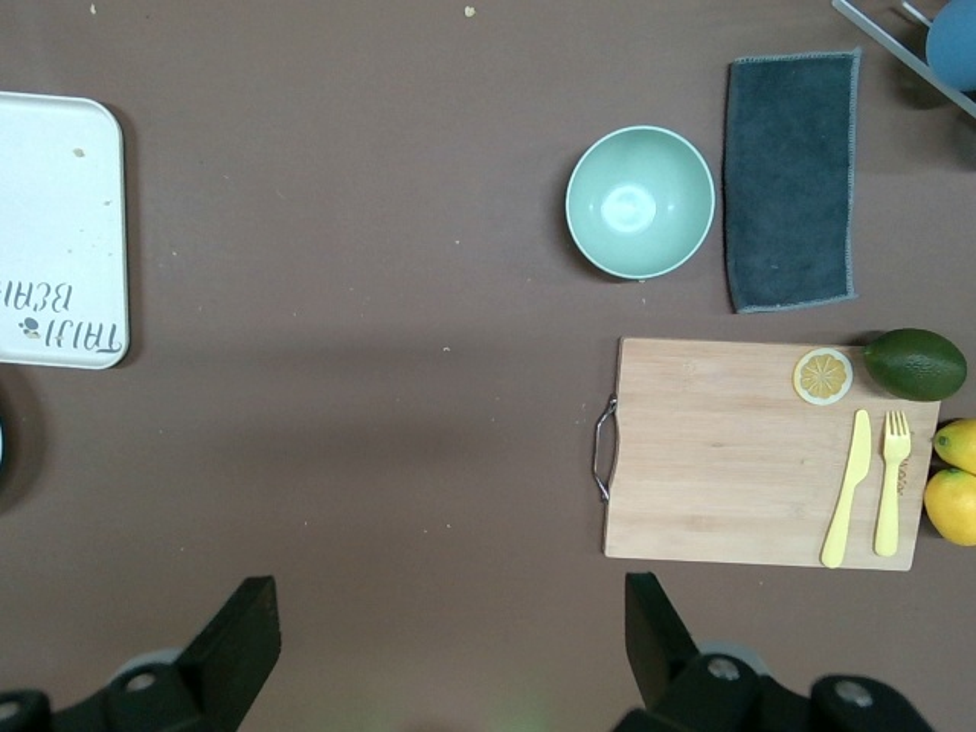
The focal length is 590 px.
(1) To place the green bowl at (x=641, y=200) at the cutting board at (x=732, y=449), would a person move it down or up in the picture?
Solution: Down
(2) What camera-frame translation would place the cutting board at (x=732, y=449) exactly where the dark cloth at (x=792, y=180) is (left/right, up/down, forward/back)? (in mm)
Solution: 42 mm right, 266 mm up and 41 mm back
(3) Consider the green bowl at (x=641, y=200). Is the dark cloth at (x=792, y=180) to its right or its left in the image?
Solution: Right
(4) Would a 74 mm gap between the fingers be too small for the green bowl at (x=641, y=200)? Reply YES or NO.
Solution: YES
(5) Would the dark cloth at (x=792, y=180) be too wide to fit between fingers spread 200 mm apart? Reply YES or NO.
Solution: NO
